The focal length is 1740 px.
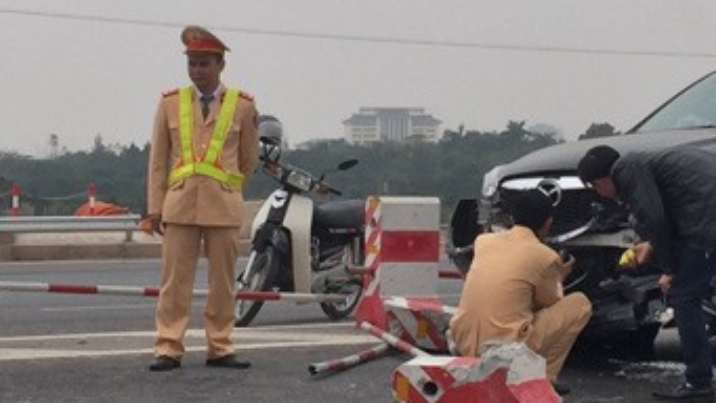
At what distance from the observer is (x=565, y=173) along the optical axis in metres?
9.46

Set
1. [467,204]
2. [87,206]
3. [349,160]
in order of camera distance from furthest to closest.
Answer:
1. [87,206]
2. [349,160]
3. [467,204]

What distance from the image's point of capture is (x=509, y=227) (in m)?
9.52

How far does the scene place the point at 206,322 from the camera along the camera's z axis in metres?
9.85

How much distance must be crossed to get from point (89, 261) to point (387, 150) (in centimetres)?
702

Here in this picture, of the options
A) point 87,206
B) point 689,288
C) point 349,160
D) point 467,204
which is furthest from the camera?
point 87,206

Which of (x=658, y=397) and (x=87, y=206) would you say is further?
(x=87, y=206)

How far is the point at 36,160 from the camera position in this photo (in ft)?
80.3

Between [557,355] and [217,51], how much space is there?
2.62 m

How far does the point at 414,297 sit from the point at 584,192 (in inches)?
106

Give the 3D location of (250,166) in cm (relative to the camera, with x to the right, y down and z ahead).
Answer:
(-62, -20, 1006)

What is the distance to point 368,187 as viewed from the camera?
15.2m

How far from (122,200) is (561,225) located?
1462 cm

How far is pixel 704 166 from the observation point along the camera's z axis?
8.51m

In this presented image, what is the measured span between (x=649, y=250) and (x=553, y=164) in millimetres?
1127

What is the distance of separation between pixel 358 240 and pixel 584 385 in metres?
4.08

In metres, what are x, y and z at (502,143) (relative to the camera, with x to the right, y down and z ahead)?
(1.16, -0.46, 13.93)

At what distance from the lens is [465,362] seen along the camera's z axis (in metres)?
7.82

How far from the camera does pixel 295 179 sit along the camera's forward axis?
12.6m

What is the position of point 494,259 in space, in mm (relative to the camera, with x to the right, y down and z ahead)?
(687, 291, 8755)

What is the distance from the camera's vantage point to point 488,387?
7.60 metres

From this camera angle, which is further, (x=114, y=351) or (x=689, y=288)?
(x=114, y=351)

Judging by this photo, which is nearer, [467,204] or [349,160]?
[467,204]
